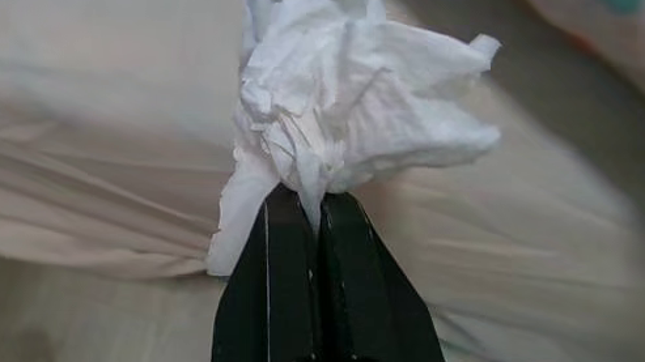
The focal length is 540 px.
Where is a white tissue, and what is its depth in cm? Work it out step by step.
Location: (348, 90)
Edge pixels: (239, 91), (496, 129)
Apparent size = √((496 − 239)² + (129 − 91)²) = 260 px
Real size ≈ 4.7 cm
Distance from the camera = focal length × real size / apparent size = 540 × 4.7 / 260 = 9.8 cm
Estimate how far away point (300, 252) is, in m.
0.079
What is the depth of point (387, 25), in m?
0.101
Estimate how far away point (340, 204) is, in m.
0.092
